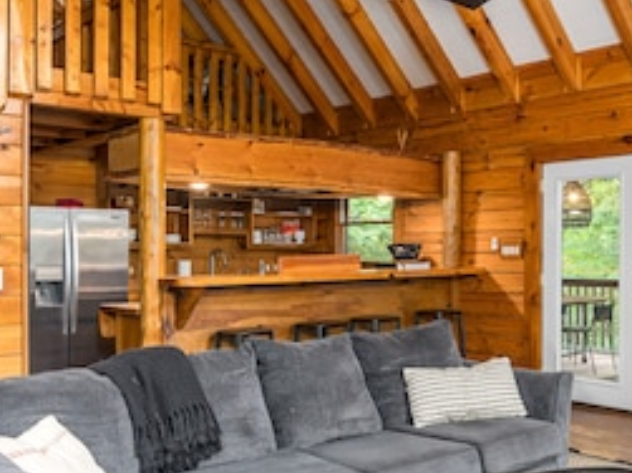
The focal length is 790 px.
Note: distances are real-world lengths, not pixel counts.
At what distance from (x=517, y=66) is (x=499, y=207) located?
1272 mm

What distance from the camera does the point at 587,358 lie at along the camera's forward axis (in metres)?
6.67

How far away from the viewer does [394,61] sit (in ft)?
25.2

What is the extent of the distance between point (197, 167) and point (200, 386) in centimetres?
289

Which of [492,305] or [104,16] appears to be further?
[492,305]

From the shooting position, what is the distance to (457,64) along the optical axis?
24.2 feet

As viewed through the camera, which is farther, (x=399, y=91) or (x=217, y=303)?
(x=399, y=91)

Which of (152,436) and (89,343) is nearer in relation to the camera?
(152,436)

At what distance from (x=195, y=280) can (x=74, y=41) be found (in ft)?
5.83

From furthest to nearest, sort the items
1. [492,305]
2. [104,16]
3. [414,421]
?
[492,305] → [104,16] → [414,421]

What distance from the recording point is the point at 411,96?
26.0 feet

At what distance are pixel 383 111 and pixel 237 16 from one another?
185cm

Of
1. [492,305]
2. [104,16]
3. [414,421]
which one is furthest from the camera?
[492,305]

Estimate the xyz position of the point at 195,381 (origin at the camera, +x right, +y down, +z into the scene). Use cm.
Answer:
(-50, 61, 335)

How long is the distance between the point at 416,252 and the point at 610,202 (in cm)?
174

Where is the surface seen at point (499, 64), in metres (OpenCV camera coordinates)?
(1.60, -1.49, 6.86)

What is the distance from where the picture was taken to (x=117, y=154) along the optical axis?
6047mm

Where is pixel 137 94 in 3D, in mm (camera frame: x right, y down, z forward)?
(-1222, -975, 5537)

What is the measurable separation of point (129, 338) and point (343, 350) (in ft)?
8.46

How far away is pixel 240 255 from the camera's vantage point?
31.3ft

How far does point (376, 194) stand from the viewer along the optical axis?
23.8 ft

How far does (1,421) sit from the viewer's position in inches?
112

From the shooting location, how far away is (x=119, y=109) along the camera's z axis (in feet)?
17.9
